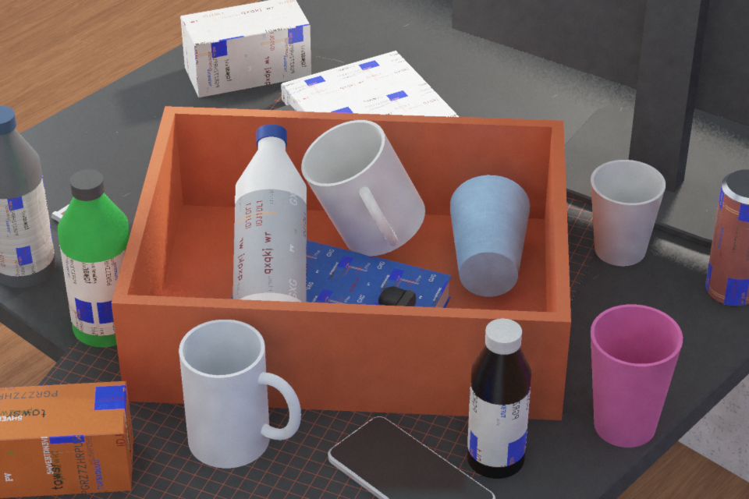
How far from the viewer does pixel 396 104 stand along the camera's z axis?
1.91 meters

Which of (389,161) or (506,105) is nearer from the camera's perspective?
(389,161)

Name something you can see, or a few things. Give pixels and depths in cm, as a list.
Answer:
- bottle (499, 403): 144.8 cm
- cup (489, 233): 165.1 cm

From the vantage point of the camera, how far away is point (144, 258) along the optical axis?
1.59 m

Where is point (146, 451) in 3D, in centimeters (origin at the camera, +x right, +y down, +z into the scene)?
(-20.3, 17.9, 153.3)

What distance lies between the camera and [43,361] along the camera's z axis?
2.65 m

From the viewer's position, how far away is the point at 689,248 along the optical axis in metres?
1.75

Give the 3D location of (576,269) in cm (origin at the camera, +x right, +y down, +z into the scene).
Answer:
(20.3, 2.0, 172.4)

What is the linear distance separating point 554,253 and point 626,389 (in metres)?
0.16

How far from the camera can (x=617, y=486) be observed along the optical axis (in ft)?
4.97

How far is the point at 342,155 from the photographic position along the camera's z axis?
1704mm

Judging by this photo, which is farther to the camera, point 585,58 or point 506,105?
point 506,105

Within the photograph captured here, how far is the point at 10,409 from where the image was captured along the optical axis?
4.827 feet

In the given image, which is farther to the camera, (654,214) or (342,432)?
(654,214)

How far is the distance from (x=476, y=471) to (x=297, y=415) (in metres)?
0.17

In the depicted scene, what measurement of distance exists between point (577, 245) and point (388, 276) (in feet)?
0.70

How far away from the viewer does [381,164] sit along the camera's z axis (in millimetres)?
1630

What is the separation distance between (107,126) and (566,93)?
519mm
